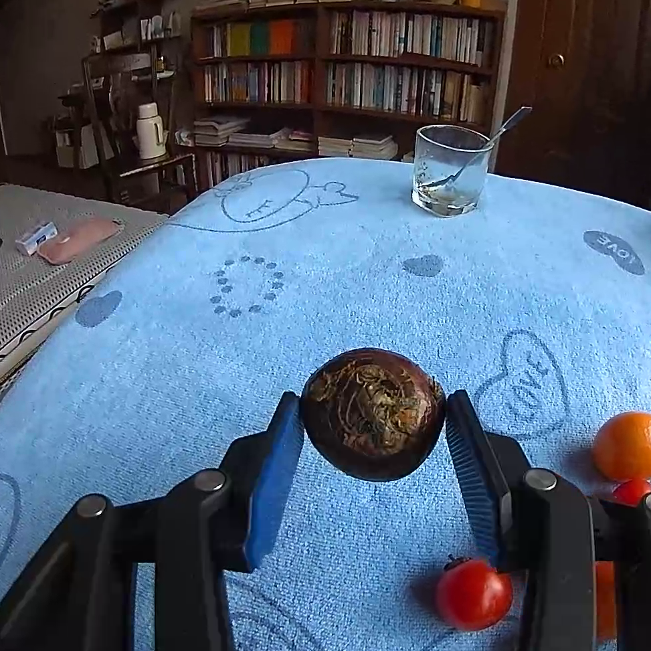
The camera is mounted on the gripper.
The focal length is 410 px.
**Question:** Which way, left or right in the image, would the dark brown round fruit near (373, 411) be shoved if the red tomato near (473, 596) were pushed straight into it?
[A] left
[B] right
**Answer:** [A]

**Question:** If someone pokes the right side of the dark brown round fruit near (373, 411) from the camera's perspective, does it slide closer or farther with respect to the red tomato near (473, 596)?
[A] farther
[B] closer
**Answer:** [A]

